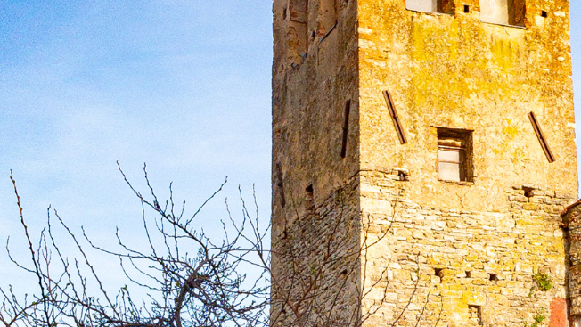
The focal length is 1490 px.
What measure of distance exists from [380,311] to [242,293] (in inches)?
446

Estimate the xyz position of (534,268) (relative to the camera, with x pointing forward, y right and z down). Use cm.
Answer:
(2319, 380, 165)

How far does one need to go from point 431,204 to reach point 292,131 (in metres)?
3.82

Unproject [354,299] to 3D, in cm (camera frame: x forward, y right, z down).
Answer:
(2223, 95, 202)

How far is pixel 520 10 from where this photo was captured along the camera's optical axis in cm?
2495

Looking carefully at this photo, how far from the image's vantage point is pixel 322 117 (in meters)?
24.7

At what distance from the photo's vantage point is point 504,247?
23.2 m

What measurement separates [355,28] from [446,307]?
463cm

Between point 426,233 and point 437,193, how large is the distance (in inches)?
28.7

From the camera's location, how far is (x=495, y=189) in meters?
23.4

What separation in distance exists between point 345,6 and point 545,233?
16.0 ft

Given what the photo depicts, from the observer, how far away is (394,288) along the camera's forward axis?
22126 mm

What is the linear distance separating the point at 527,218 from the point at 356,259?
3153 millimetres

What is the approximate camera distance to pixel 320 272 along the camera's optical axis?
1181cm

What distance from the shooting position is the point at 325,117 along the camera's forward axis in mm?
24542

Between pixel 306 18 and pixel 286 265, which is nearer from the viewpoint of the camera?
pixel 286 265

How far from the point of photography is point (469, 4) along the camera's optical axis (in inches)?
961

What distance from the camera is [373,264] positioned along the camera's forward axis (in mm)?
22196

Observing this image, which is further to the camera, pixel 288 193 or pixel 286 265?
pixel 288 193

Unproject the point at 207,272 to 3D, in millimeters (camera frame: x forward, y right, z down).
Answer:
(10798, -591, 774)
